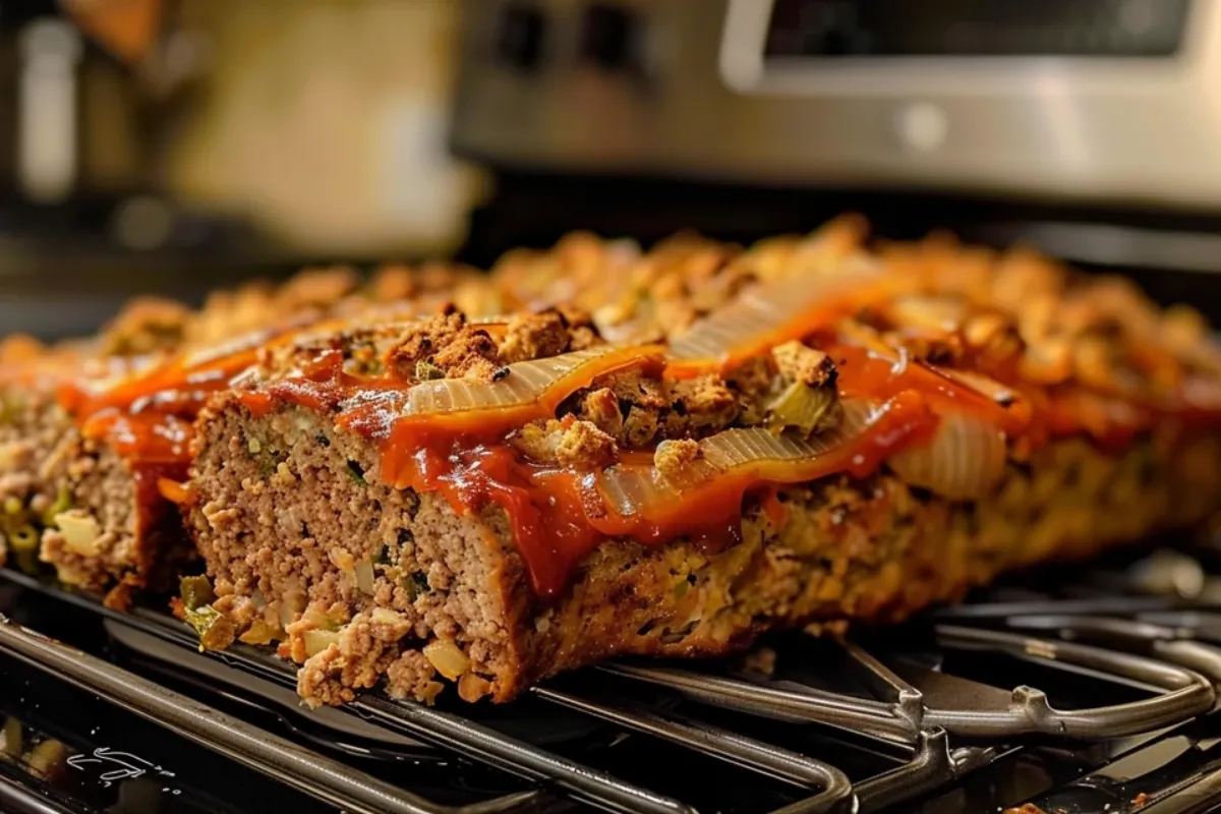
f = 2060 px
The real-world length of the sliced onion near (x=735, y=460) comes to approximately 0.057 meters.
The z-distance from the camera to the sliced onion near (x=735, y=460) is 0.402 meters.
